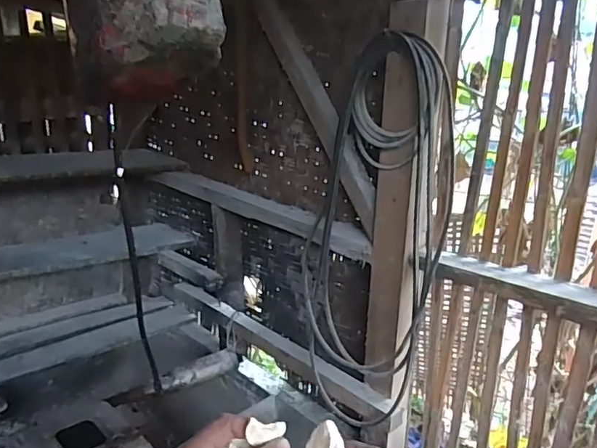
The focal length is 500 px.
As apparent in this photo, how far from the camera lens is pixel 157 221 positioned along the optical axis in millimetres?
2021

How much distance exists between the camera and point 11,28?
156.6 cm

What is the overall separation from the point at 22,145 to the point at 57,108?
0.174m

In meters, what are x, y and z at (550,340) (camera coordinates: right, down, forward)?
(0.503, 0.232, 1.003)

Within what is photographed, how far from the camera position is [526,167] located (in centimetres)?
96.6

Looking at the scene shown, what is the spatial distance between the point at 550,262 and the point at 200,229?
4.020ft

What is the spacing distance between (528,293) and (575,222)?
0.509 feet

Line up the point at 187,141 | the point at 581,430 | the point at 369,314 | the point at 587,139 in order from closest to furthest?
the point at 587,139, the point at 581,430, the point at 369,314, the point at 187,141

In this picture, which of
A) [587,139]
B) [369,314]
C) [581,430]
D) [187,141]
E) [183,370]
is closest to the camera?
[587,139]

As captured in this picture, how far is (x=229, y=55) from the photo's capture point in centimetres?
141.6

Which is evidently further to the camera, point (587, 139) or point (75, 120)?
point (75, 120)

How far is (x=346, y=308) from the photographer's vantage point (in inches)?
53.74

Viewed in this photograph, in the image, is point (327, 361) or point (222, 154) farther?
point (222, 154)

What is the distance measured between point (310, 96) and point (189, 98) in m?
0.555

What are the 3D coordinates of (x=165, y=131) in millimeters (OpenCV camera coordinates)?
(-491, -340, 1860)

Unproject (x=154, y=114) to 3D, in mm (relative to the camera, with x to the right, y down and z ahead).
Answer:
(-545, -414, 1908)

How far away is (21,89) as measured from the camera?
1.639 metres

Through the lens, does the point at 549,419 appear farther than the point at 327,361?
No

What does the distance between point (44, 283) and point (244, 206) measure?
1.033 metres

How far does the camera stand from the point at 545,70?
905mm

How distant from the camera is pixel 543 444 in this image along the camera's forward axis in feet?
3.456

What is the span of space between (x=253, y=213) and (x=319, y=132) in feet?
1.115

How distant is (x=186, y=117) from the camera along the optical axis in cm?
168.2
